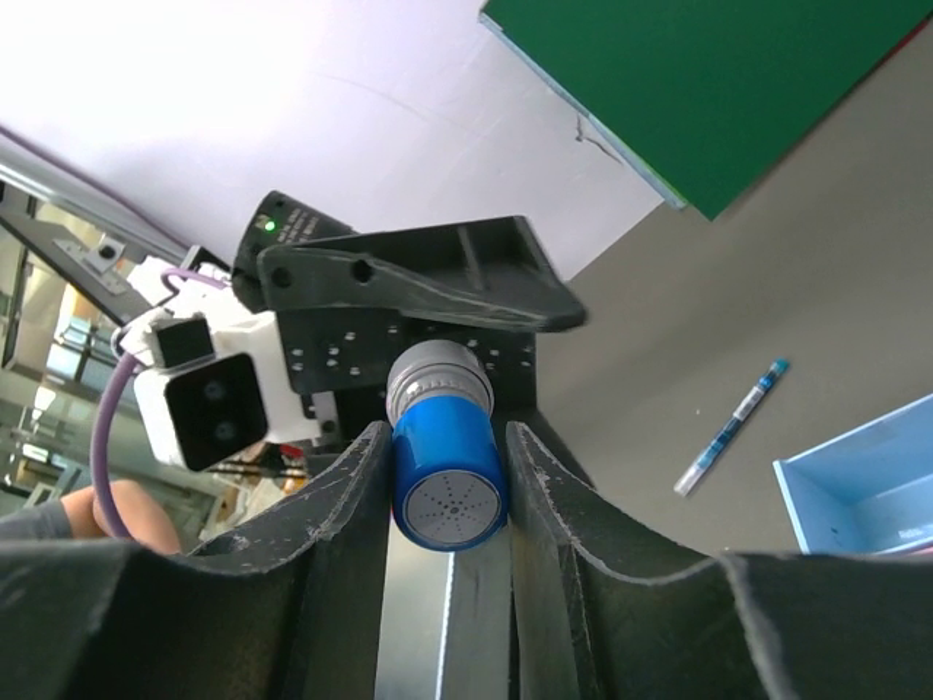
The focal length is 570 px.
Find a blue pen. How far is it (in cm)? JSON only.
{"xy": [707, 458], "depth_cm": 48.6}
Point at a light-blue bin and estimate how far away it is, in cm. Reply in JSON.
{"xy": [856, 492], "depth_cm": 36.7}
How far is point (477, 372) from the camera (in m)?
0.168
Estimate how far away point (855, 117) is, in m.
0.521
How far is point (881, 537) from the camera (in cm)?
35.4
